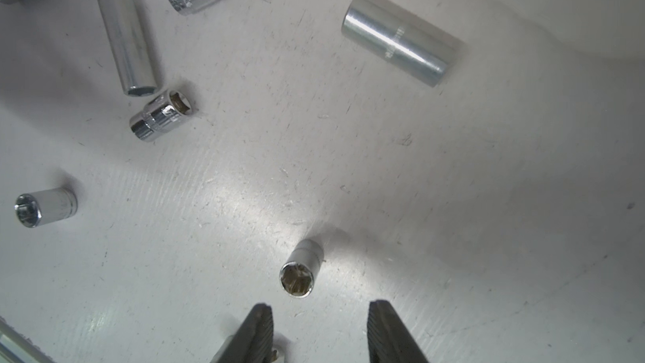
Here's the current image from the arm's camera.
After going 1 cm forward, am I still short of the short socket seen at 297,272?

yes

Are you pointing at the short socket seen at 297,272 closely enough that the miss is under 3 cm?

yes

